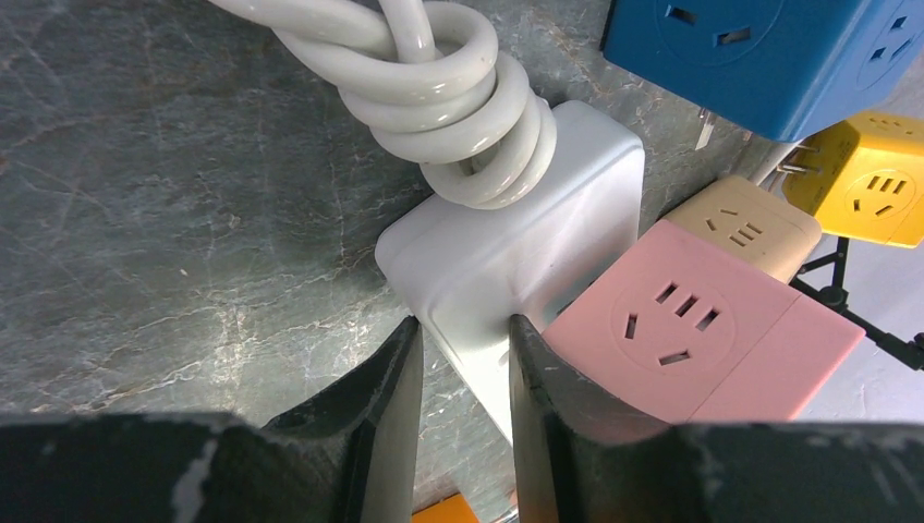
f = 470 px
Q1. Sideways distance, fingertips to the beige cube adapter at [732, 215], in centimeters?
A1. Right: 13.1 centimeters

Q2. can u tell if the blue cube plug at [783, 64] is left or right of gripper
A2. Right

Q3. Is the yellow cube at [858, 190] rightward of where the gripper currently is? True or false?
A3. True

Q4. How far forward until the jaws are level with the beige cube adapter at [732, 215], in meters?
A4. 0.083 meters

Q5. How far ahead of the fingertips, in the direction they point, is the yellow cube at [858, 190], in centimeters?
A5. 11.2 centimeters

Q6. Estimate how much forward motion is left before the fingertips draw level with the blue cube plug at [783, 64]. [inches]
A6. 0.6 inches

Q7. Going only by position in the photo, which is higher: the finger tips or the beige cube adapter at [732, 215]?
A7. The beige cube adapter at [732, 215]

